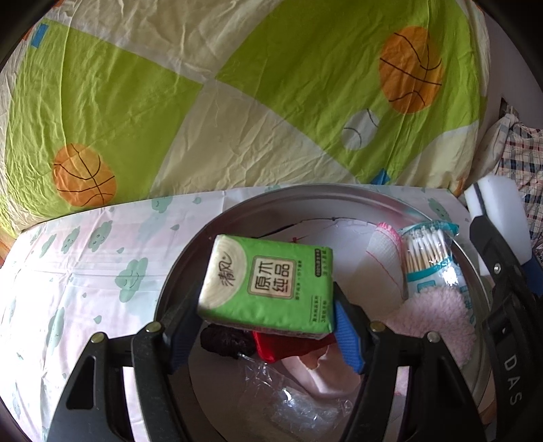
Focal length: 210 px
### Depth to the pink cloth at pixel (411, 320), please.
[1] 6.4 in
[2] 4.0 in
[2]

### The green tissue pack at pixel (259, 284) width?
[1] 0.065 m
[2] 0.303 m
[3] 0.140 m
[1]

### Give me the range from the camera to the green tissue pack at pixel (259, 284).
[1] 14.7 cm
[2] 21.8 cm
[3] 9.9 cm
[3]

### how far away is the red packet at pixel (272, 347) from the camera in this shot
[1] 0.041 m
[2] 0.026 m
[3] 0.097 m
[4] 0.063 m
[3]

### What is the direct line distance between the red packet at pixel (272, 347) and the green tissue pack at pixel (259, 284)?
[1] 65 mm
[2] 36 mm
[2]

